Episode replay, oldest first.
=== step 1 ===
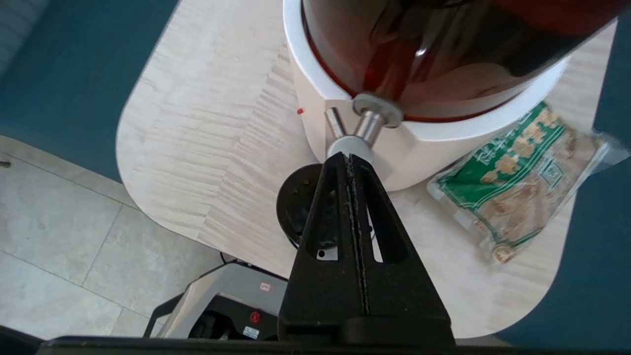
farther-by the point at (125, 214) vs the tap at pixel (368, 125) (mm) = 1107
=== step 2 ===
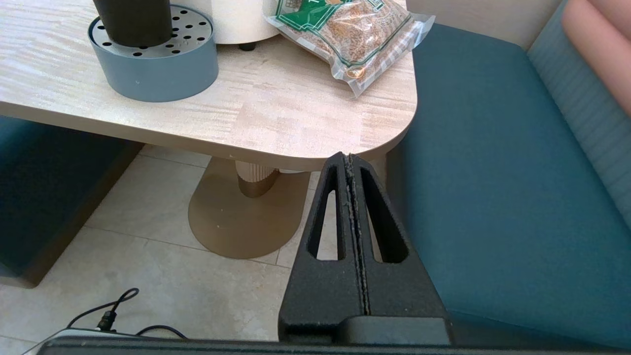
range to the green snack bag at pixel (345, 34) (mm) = 379
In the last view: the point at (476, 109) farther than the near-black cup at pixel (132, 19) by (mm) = 624
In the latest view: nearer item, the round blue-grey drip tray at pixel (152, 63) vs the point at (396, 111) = round blue-grey drip tray at pixel (152, 63)
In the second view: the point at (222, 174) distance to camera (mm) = 1159
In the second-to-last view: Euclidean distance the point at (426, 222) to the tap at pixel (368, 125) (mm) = 275
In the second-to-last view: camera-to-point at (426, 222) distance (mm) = 428
